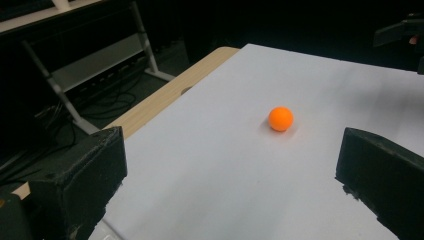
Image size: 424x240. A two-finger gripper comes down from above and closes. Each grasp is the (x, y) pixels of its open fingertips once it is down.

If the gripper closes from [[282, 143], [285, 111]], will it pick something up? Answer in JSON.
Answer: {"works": true}

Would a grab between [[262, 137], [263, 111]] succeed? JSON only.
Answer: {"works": false, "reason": "slips"}

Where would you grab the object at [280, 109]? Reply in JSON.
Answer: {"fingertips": [[262, 123], [298, 127]]}

